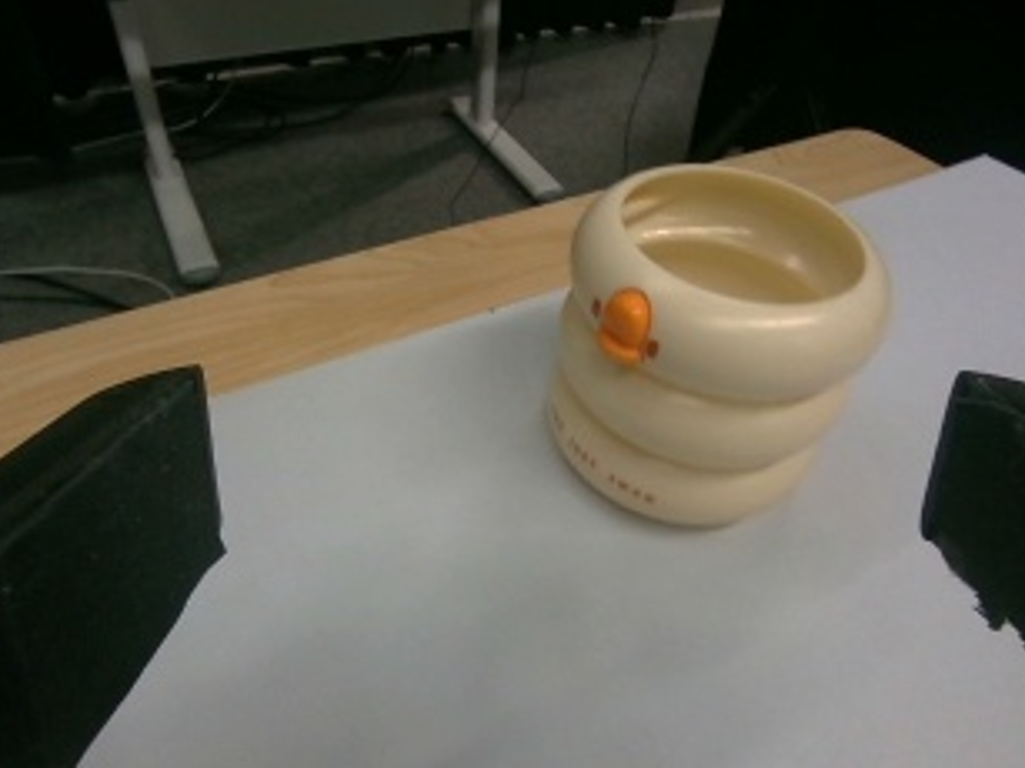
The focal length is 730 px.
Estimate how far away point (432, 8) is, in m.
1.678
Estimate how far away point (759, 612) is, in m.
0.244
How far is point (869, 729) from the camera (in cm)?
21.8
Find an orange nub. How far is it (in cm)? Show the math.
Location: (626, 322)
Opposite edges: (619, 361), (631, 288)
Size in the image = √((631 - 619)² + (361 - 288)²) = 74 px
Actual size ≈ 2.2 cm
Depth = focal length · actual size / size in the image = 730 · 2.2 / 74 = 21.7 cm
